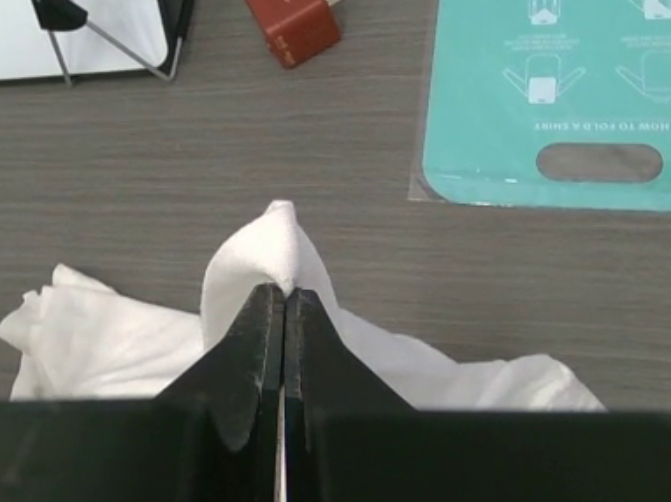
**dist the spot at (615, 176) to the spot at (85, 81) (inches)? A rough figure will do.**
19 in

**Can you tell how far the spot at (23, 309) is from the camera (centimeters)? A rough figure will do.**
56 cm

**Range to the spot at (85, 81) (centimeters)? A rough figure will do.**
64 cm

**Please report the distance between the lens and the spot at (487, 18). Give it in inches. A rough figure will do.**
22 in

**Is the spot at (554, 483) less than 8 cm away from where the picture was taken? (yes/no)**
yes

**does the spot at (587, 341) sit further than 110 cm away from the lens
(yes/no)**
no

